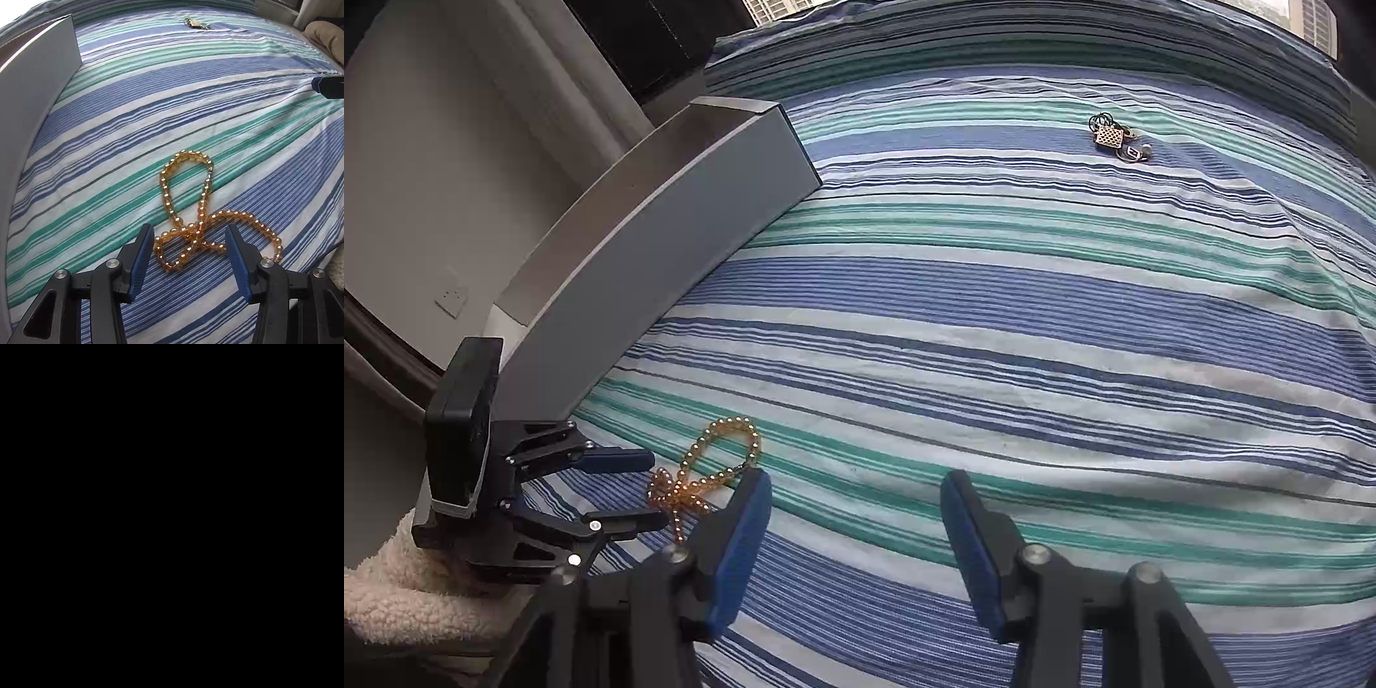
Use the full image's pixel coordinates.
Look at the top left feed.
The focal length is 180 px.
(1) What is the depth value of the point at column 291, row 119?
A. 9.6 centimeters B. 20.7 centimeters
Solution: B
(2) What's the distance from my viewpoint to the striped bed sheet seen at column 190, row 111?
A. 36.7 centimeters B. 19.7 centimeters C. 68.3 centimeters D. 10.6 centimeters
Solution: B
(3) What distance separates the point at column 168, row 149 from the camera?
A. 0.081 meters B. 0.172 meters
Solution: B
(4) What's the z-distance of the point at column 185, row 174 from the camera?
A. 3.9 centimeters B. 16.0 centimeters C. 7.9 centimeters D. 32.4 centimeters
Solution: B
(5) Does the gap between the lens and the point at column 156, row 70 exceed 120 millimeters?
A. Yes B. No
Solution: A
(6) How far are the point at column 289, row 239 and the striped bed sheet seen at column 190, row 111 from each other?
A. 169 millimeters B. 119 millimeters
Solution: A
